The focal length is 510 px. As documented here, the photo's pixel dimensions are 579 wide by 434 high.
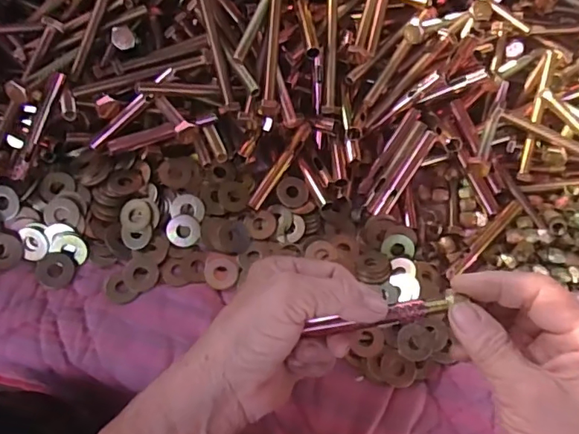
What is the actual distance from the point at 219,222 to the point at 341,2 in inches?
8.22

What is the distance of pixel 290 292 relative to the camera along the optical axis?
258 millimetres

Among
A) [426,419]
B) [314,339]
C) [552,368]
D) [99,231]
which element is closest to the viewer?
[552,368]

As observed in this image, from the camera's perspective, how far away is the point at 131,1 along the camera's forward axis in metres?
0.401

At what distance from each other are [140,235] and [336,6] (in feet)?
0.782

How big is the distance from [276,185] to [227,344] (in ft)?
0.541

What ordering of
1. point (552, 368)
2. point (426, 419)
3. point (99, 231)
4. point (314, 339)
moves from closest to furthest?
point (552, 368) < point (314, 339) < point (426, 419) < point (99, 231)

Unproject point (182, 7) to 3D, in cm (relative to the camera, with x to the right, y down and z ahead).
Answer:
(-8.8, -17.4, 42.2)

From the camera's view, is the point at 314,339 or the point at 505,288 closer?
the point at 505,288

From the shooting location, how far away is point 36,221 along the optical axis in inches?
14.40

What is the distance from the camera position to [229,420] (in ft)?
0.883

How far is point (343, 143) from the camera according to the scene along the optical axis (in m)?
0.403

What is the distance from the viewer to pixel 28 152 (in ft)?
1.199

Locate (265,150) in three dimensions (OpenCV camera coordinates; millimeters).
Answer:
(-20, -55, 419)

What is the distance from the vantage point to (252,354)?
0.849ft

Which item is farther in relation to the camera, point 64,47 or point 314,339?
point 64,47

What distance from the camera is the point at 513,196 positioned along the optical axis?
0.405 m

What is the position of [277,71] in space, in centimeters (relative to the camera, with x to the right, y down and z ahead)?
(-0.9, -11.0, 38.6)

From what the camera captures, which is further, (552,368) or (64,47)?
(64,47)

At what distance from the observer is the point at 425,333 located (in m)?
0.357

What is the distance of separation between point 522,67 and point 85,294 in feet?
1.310

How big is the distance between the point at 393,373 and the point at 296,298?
0.425ft

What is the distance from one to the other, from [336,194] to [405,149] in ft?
0.217
